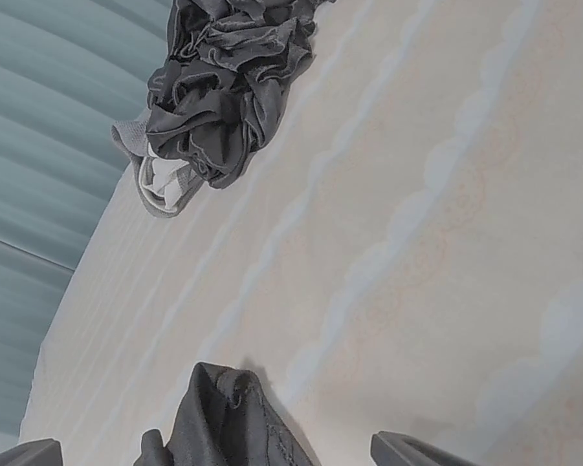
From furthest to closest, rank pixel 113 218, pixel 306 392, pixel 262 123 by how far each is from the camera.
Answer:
pixel 113 218 → pixel 262 123 → pixel 306 392

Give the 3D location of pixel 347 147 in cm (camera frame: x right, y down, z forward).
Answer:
(3.4, -5.1, 20.4)

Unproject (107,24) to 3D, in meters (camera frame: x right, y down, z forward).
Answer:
(-0.702, -0.899, 1.146)

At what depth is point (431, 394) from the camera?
0.106 m

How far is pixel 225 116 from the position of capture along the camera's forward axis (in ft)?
0.938

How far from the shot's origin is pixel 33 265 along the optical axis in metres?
1.337

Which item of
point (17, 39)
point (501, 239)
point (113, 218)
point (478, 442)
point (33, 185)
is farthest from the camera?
point (33, 185)

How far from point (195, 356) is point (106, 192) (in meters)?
1.436

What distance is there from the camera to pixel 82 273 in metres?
0.953

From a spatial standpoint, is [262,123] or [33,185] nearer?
[262,123]

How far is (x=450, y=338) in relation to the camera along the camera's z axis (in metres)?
0.112

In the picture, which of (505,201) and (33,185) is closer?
(505,201)

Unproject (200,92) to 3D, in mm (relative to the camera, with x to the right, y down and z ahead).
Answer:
(-76, -128, 286)

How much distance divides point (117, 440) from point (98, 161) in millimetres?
1387

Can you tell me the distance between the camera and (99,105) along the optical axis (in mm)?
1250

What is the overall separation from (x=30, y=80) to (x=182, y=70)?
4.291 ft

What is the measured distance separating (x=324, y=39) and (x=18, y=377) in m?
2.315

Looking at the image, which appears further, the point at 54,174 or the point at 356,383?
the point at 54,174

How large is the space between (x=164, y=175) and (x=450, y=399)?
0.343 meters

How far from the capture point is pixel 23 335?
4.662 ft

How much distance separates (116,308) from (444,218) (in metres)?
0.459

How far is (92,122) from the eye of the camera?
4.135 ft

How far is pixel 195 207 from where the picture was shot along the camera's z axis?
0.357 m
